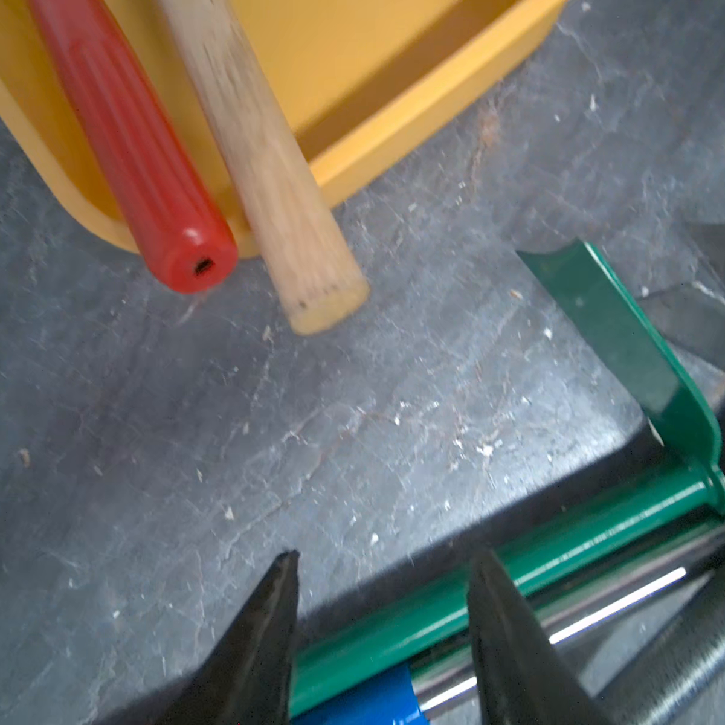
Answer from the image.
Input: To turn away from the red grip, should the wrist camera pan right or left?
Output: Right
Input: After swapping the positions of the wooden handle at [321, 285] and the red grip in an editor, which side of the wooden handle is the red grip on, right or left?
Output: Right
